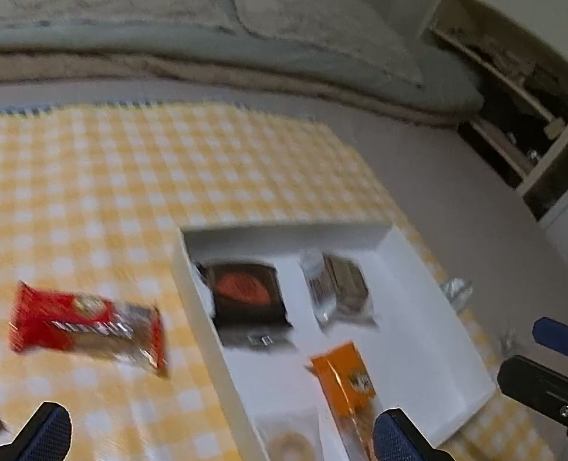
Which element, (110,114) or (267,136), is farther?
(267,136)

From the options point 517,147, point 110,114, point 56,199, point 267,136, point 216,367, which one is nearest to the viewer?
point 216,367

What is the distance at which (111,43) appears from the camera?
61.3cm

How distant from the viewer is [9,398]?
19.2 centimetres

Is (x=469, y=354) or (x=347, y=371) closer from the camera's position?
(x=347, y=371)

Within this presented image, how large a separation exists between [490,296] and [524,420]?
26.2 cm

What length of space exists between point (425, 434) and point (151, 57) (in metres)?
0.786

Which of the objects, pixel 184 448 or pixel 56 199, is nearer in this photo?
pixel 184 448

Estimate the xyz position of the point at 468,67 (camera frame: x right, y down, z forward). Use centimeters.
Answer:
(84.2, -76.0, 140.1)

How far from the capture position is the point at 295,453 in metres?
0.259

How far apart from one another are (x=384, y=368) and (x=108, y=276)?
0.975 ft

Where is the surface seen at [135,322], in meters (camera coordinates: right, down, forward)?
(-0.116, 0.070, 0.268)

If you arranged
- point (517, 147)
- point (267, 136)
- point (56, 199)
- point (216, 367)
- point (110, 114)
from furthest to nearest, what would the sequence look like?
point (517, 147) > point (267, 136) > point (110, 114) > point (56, 199) > point (216, 367)

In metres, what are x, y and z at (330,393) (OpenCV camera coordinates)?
(0.045, 0.142, 0.306)

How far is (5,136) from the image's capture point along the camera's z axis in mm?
383

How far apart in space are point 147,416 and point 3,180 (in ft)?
1.025

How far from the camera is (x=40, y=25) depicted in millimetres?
527

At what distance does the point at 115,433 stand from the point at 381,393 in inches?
10.22

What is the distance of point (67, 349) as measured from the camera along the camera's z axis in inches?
9.58

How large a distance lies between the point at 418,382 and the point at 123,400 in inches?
12.44

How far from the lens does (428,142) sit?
112.0 cm

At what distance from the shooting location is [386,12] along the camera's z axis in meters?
1.350

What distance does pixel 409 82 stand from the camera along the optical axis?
1118 mm
